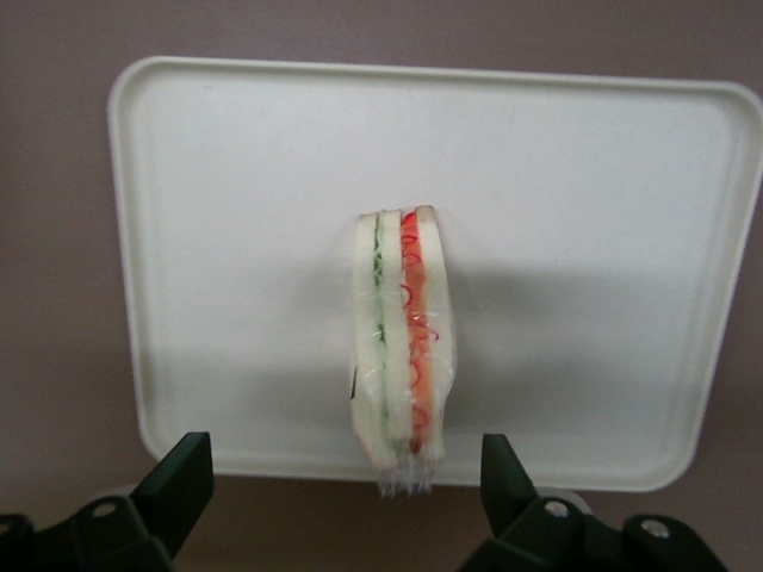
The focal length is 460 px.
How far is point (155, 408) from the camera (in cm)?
32.1
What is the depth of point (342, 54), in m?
0.27
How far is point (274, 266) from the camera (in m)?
0.30
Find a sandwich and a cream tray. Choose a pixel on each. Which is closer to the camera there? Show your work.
Sandwich: pixel (401, 346), depth ~ 23.6 cm
Cream tray: pixel (239, 179), depth ~ 28.3 cm
Comparison: 23.6 < 28.3
Closer: sandwich
